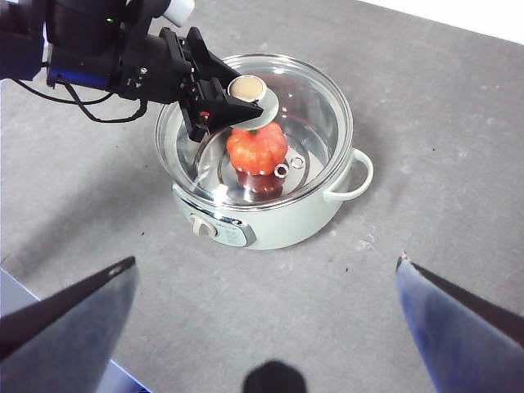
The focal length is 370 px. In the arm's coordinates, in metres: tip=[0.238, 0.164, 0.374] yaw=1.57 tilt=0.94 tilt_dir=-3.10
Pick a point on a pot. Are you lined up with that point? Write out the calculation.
Pot: at (286, 222)
Going straight down, the gripper lands at: (284, 381)
Error right in the image ≈ 0.008 m
Error up in the image ≈ 0.157 m
Image right, in the arm's axes = (cos(yaw), sin(yaw)) = (cos(1.57), sin(1.57)) = (0.001, 1.000)
Image up, in the arm's axes = (-sin(yaw), cos(yaw)) = (-1.000, 0.001)
Move = error right × image right + error up × image up = 0.008 × (0.001, 1.000) + 0.157 × (-1.000, 0.001) = (-0.157, 0.008) m
Target = tip + move = (0.238, 0.164) + (-0.157, 0.008) = (0.081, 0.172) m
Distance to move = √((-0.157)² + 0.008²) = 0.157 m
Lined up (within 0.02 m)? 0.157 ≥ 0.02, so no
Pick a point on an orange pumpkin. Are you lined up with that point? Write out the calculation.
Orange pumpkin: at (256, 149)
Going straight down, the gripper lands at: (284, 381)
Error right in the image ≈ -0.029 m
Error up in the image ≈ 0.260 m
Image right, in the arm's axes = (cos(yaw), sin(yaw)) = (cos(1.57), sin(1.57)) = (0.001, 1.000)
Image up, in the arm's axes = (-sin(yaw), cos(yaw)) = (-1.000, 0.001)
Move = error right × image right + error up × image up = -0.029 × (0.001, 1.000) + 0.260 × (-1.000, 0.001) = (-0.260, -0.029) m
Target = tip + move = (0.238, 0.164) + (-0.260, -0.029) = (-0.022, 0.135) m
Distance to move = √((-0.260)² + (-0.029)²) = 0.262 m
Lined up (within 0.02 m)? 0.262 ≥ 0.02, so no
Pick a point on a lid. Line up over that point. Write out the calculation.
Lid: at (314, 106)
Going straight down, the gripper lands at: (284, 381)
Error right in the image ≈ 0.051 m
Error up in the image ≈ 0.333 m
Image right, in the arm's axes = (cos(yaw), sin(yaw)) = (cos(1.57), sin(1.57)) = (0.001, 1.000)
Image up, in the arm's axes = (-sin(yaw), cos(yaw)) = (-1.000, 0.001)
Move = error right × image right + error up × image up = 0.051 × (0.001, 1.000) + 0.333 × (-1.000, 0.001) = (-0.333, 0.051) m
Target = tip + move = (0.238, 0.164) + (-0.333, 0.051) = (-0.095, 0.215) m
Distance to move = √((-0.333)² + 0.051²) = 0.337 m
Lined up before moving (within 0.02 m)? 0.337 ≥ 0.02, so no
